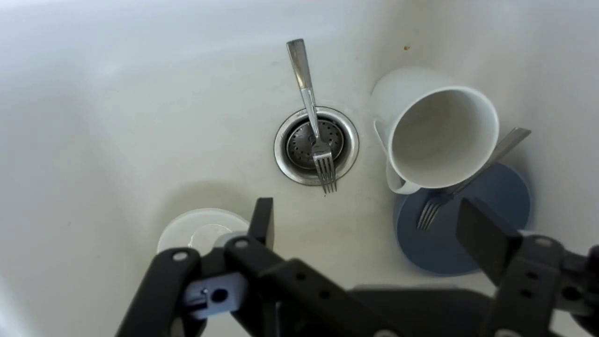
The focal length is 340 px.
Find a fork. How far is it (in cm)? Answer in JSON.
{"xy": [296, 47], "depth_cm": 39.2}
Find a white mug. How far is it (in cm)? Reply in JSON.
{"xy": [435, 115], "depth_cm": 39.7}
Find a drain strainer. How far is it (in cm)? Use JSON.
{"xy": [302, 139], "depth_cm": 45.1}
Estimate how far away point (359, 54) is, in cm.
40.2
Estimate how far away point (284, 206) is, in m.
0.485
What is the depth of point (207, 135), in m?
0.428
